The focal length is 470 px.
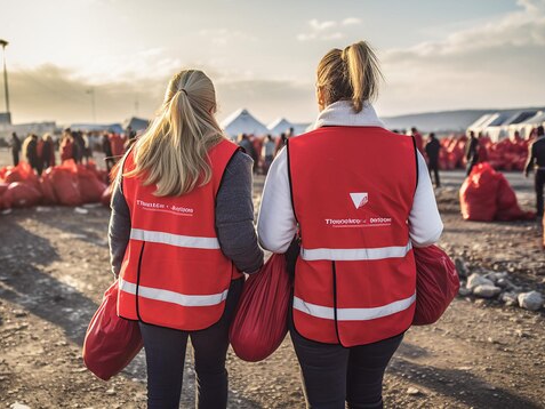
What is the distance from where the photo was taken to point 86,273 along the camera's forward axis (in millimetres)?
5212

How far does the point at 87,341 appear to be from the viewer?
1.90 metres

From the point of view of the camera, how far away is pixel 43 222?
7.82m

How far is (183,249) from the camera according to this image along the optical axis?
1.64 m

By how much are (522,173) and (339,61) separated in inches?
664

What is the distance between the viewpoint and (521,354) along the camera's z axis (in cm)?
343

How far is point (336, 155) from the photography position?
154 cm

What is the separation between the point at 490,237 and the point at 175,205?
6.47m

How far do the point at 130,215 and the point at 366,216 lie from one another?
87cm

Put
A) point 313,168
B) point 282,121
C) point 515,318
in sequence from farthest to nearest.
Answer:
point 282,121 > point 515,318 > point 313,168

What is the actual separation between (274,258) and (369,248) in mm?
371

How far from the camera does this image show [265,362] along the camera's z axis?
10.8ft

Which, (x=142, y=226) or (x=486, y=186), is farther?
(x=486, y=186)

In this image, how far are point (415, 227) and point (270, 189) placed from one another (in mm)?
531

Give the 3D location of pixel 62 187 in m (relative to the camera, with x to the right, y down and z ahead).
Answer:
(-4.09, -0.32, 8.98)

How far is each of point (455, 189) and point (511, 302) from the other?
847cm

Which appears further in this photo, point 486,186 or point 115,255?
point 486,186

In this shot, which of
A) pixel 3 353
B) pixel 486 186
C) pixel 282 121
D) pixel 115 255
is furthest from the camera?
pixel 282 121

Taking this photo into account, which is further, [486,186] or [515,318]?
[486,186]

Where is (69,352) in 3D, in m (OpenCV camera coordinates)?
(-1.47, 1.07, 3.34)

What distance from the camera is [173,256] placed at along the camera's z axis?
165 cm

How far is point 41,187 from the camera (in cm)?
898

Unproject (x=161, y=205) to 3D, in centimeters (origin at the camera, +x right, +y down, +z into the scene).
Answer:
(-39, 0, 164)
